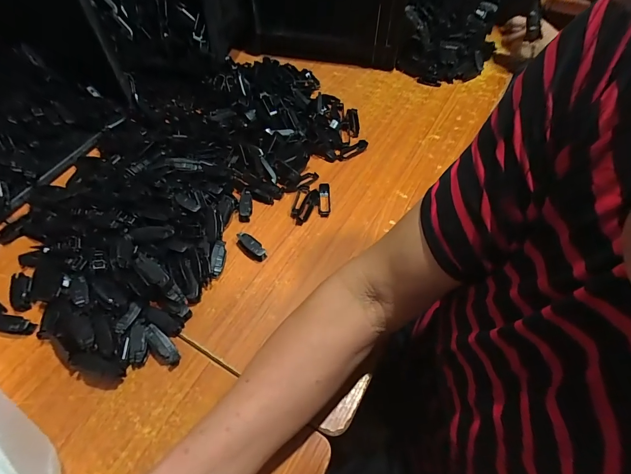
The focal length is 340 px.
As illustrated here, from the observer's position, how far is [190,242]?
430 millimetres

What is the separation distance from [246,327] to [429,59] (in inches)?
24.64

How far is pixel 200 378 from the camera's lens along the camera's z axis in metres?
0.361

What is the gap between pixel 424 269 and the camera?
0.836 feet

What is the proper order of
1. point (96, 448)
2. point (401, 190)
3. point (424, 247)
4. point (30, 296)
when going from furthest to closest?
point (401, 190), point (30, 296), point (96, 448), point (424, 247)

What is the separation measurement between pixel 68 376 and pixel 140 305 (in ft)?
0.324

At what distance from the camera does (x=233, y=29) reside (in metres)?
0.646

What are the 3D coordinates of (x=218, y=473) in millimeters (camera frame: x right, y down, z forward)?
(-73, 179, 253)

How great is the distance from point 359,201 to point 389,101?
0.270 m

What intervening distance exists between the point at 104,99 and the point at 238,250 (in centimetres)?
39.3

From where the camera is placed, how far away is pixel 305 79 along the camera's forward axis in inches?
25.80

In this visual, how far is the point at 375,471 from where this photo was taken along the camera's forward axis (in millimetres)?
444

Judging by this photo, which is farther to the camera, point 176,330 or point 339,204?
point 339,204

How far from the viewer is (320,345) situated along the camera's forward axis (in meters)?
0.286

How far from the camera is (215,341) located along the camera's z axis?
383 millimetres

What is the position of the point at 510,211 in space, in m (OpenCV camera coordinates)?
(0.119, -0.015, 0.205)

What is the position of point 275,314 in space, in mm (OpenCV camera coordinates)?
(-48, 93, 404)

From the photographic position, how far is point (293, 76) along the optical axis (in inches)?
25.28

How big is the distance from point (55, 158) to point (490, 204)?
2.033 feet

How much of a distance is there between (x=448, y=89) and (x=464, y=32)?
0.138 meters

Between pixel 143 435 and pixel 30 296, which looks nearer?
pixel 143 435

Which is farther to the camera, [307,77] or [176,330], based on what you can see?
[307,77]

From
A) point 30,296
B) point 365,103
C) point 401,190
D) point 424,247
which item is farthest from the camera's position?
point 365,103
